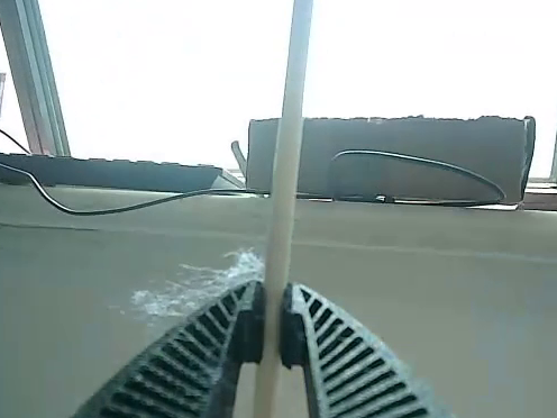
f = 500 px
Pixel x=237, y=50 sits 73.3 cm from the camera.
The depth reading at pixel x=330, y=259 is 33.6 cm.
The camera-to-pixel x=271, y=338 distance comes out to 12.6 cm.
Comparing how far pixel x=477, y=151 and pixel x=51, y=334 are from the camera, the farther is pixel x=51, y=334.
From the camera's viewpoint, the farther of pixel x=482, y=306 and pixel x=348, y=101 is pixel x=348, y=101.
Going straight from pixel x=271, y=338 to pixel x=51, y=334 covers 34.3 cm.
